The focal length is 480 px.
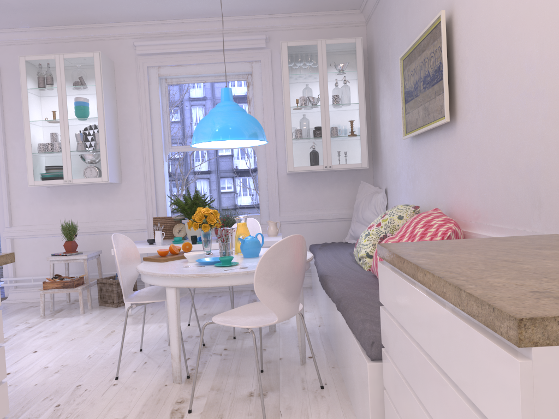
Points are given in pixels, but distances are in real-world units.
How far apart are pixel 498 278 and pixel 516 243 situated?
24.6 inches

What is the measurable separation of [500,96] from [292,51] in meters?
2.95

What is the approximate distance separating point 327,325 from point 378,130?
225 cm

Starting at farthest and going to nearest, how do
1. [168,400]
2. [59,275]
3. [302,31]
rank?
[302,31]
[59,275]
[168,400]

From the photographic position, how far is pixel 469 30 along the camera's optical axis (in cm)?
253

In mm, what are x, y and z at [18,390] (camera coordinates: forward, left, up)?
(2761, 1487, -1032)

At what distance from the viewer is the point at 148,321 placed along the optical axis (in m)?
4.14

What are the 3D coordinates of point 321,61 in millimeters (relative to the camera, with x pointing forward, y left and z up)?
(4835, -417, 1480)

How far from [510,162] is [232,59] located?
3705 mm

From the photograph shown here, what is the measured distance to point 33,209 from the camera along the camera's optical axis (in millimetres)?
5281

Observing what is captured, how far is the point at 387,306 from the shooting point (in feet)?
5.35

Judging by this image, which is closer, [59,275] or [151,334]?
[151,334]

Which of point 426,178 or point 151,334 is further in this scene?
point 151,334

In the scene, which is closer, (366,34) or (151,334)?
(151,334)

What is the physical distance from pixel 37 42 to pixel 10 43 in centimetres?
29

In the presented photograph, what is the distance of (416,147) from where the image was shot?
3.61 m

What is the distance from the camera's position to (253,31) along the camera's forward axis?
5210 millimetres

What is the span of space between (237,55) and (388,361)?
13.9 feet

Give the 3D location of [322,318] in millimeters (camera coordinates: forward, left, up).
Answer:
(3867, -347, -870)

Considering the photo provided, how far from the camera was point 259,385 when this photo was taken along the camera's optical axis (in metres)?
2.17

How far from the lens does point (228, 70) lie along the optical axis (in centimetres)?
527

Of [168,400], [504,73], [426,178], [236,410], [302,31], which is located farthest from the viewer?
[302,31]

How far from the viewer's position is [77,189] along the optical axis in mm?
5275
